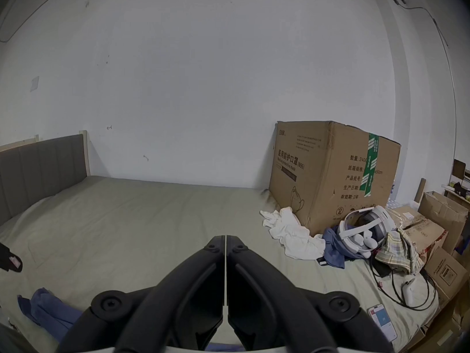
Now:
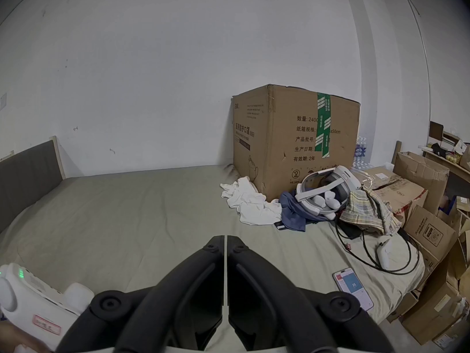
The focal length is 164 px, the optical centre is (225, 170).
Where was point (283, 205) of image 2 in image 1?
[327, 242]
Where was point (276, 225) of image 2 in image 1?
[318, 261]
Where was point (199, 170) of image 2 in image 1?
[236, 192]
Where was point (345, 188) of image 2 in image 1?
[381, 228]
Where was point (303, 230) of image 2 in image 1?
[343, 267]
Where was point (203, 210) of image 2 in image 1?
[246, 238]
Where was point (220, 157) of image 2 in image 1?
[257, 180]
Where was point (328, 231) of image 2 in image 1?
[364, 269]
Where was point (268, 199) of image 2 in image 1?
[311, 234]
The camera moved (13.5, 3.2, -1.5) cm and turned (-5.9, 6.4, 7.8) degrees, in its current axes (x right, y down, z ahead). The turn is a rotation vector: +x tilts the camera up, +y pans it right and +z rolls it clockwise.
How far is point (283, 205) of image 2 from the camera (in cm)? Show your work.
Same point in image 1: (327, 242)
Lens distortion: too large to triangulate
Depth: about 57.9 cm
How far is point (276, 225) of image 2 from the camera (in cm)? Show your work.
Same point in image 1: (318, 261)
Lens distortion: too large to triangulate
Depth: about 55.5 cm
